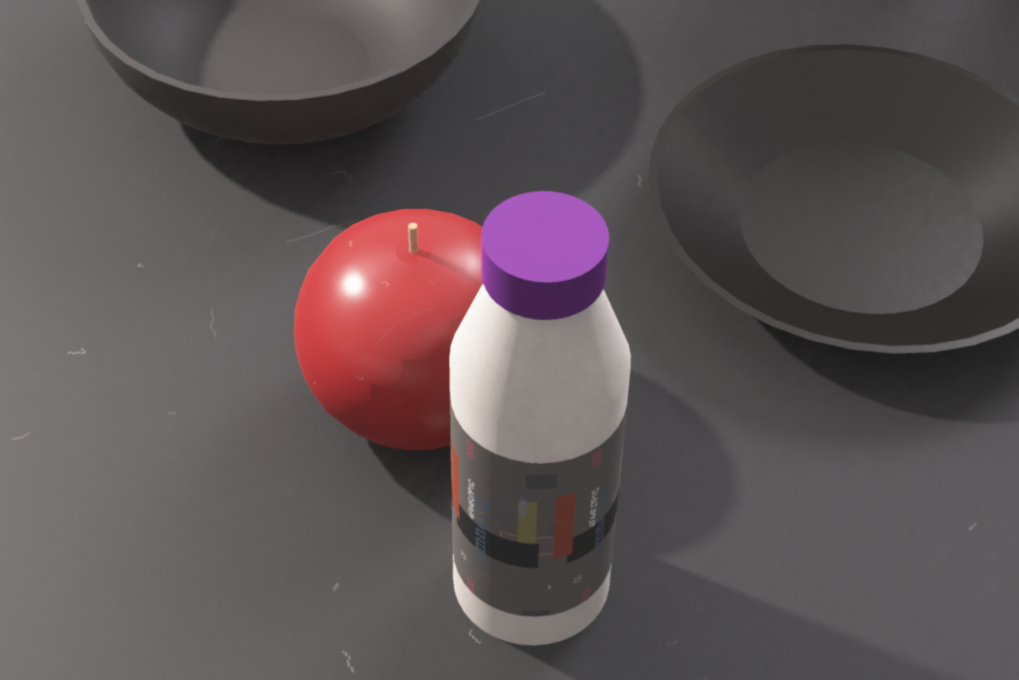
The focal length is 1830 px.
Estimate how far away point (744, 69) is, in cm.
65.7
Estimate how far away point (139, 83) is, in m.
0.616
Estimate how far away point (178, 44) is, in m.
0.683
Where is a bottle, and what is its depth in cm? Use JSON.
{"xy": [537, 424], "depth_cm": 44.7}
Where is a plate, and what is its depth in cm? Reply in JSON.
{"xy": [849, 196], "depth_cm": 64.0}
